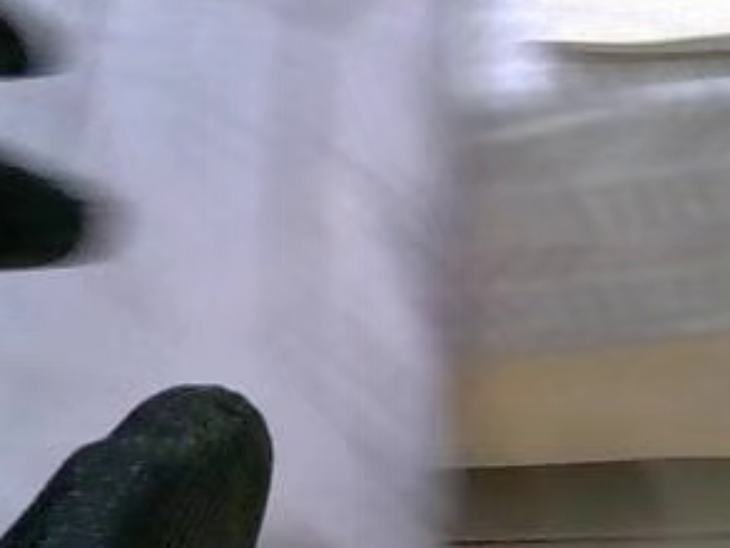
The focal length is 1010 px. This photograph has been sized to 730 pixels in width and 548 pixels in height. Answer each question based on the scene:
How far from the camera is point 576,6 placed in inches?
19.96

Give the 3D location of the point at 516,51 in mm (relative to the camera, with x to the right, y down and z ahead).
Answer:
(76, -109, 504)

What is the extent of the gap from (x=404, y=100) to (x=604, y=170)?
0.11 metres

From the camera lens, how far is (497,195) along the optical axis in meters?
0.54

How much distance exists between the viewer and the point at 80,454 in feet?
0.27

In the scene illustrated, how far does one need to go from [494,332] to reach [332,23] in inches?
7.94

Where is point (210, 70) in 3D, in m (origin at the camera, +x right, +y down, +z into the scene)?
(-0.075, -0.100, 0.532)

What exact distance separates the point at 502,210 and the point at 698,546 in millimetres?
412

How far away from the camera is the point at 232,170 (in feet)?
1.72

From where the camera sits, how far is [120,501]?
75mm

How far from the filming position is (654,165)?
0.52 m

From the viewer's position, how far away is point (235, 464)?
9.6 centimetres

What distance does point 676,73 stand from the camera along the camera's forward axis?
0.49 metres

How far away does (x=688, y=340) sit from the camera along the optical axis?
61.3cm

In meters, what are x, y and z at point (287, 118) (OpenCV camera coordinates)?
(-0.036, -0.075, 0.515)
